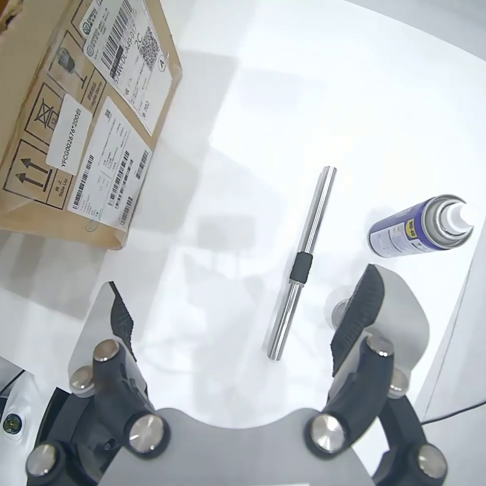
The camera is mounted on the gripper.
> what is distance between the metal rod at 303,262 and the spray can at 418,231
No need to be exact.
111 millimetres
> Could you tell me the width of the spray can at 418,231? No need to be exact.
40 millimetres
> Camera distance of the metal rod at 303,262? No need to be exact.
264 millimetres
